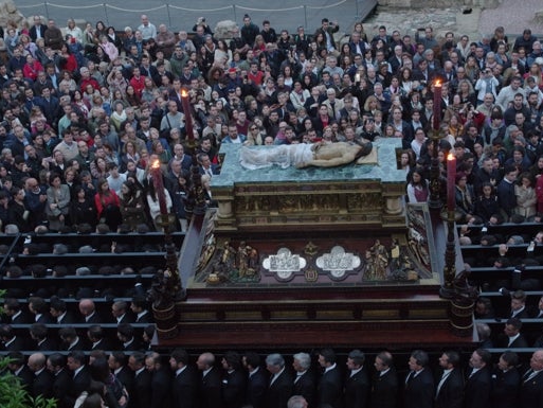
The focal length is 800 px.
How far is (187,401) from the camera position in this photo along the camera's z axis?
945 cm

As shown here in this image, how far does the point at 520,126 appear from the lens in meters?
14.3

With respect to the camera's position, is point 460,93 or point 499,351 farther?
point 460,93

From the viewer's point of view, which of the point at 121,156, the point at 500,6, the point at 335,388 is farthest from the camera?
the point at 500,6

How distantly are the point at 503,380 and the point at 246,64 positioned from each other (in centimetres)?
1099

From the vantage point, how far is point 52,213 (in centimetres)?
1356

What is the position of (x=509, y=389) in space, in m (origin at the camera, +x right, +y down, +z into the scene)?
(2.65, 2.06, 8.92)

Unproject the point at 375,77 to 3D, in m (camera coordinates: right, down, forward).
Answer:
(2.15, -2.61, 16.67)

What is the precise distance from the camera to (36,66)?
742 inches

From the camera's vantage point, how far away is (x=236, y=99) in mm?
16022

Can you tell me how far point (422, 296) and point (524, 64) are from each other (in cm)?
887

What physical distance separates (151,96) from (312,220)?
8.09 metres

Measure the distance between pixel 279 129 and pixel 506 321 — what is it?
607 centimetres

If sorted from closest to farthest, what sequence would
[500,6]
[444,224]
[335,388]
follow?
[335,388], [444,224], [500,6]

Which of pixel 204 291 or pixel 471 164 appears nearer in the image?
pixel 204 291

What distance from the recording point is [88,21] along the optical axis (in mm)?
23969

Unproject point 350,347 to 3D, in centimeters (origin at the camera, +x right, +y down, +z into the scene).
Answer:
(95, 172, 965)

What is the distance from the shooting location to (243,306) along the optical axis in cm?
983

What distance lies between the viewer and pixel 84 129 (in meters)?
15.6

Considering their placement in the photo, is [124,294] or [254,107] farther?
[254,107]

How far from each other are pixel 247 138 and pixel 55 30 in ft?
27.0

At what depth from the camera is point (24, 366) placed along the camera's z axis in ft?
32.0

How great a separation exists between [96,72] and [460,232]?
32.7ft
